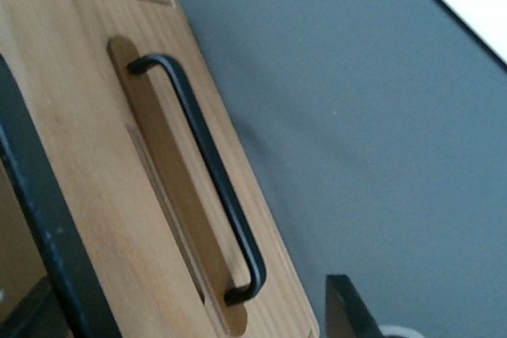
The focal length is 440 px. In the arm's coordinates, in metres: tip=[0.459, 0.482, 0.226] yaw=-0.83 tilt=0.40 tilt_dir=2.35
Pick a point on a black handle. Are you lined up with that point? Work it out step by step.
Black handle: at (32, 188)
Spot straight below the gripper: (320, 153)
Offset right in the picture ≈ -0.046 m
Offset up in the picture ≈ 0.037 m (measured in the arm's xy plane; from this camera angle, the point appears below the landing spot)
Picture right, in the arm's axes = (cos(yaw), sin(yaw)) = (cos(-0.83), sin(-0.83)) = (0.675, -0.738)
Picture up, in the arm's axes = (-sin(yaw), cos(yaw)) = (0.738, 0.675)
Move = offset right × picture right + offset up × picture up = -0.046 × (0.675, -0.738) + 0.037 × (0.738, 0.675) = (-0.004, 0.059) m
New position = tip + move = (0.459, 0.482) + (-0.004, 0.059) = (0.455, 0.541) m
Length of the move = √((-0.004)² + 0.059²) = 0.059 m
Lined up (within 0.02 m)? 0.059 ≥ 0.02, so no
